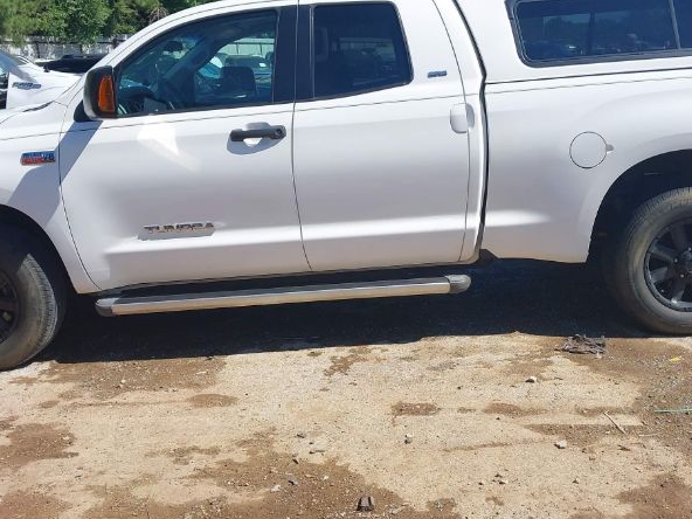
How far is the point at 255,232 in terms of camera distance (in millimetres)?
4971

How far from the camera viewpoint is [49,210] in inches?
195

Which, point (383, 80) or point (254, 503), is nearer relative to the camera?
point (254, 503)

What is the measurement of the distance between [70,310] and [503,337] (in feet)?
9.57

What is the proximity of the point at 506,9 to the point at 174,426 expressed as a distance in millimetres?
2925

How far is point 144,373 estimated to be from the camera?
5.19 metres

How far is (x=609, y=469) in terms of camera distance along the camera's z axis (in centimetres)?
378

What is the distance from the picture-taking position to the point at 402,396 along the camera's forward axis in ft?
15.2

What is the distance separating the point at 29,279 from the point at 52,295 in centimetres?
15

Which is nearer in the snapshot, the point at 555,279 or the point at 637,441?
the point at 637,441

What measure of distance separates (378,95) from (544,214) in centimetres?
116

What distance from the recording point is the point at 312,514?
3.56 meters

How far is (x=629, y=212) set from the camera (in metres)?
5.13

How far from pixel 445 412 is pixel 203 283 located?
5.60 ft

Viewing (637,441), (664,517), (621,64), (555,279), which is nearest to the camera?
(664,517)

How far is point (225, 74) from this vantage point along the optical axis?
5.03 meters

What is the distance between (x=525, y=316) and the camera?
576cm

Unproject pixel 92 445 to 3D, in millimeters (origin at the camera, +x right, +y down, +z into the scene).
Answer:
(-1206, 889, 4296)

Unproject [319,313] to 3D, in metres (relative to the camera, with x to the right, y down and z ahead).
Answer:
(-0.18, 0.37, 6.00)

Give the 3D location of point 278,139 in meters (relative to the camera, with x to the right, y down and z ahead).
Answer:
(-0.37, -0.66, 4.86)

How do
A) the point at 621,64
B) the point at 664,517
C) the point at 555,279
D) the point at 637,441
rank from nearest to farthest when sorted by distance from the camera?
the point at 664,517 → the point at 637,441 → the point at 621,64 → the point at 555,279

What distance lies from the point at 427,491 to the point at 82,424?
6.17ft

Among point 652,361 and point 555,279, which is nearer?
point 652,361
